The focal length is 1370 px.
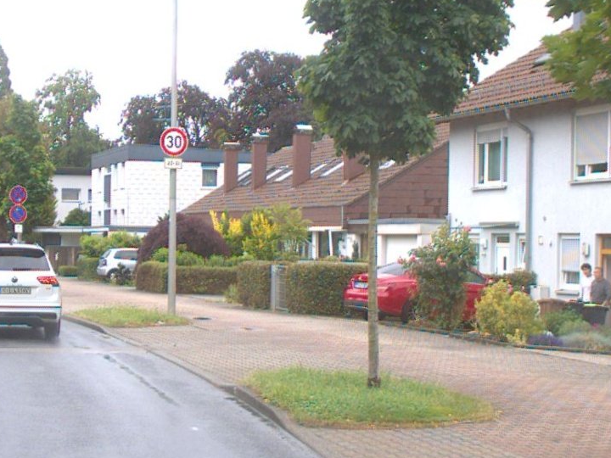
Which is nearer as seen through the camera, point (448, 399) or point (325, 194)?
point (448, 399)

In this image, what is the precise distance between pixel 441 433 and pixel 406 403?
39.1 inches

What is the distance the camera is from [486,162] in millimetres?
36749

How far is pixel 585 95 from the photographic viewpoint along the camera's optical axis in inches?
300

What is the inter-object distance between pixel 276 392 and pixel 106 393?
2.03 metres

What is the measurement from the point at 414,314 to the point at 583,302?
3940 millimetres

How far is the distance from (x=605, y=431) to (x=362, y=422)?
7.33 ft

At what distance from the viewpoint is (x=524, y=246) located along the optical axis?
115 ft

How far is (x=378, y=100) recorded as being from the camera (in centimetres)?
1487

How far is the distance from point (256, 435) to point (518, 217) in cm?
2333

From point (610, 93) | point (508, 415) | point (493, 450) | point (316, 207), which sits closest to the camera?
point (610, 93)

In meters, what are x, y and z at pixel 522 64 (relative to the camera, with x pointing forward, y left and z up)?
(38.56, -5.93, 4.31)

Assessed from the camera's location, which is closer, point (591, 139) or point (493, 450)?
point (493, 450)

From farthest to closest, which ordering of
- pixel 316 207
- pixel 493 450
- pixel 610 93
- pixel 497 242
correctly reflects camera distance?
1. pixel 316 207
2. pixel 497 242
3. pixel 493 450
4. pixel 610 93

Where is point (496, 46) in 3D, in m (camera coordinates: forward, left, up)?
(15.77, -2.14, 1.96)

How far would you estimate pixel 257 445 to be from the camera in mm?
11620

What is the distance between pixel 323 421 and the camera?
12786 millimetres

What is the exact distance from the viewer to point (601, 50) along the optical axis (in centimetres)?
777

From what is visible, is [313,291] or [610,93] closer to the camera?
[610,93]

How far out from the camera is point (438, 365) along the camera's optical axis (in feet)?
60.8

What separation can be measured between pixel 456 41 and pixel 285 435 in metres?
5.26

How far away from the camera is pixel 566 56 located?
315 inches

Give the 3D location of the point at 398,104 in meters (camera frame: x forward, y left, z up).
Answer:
(14.80, -0.98, 1.26)
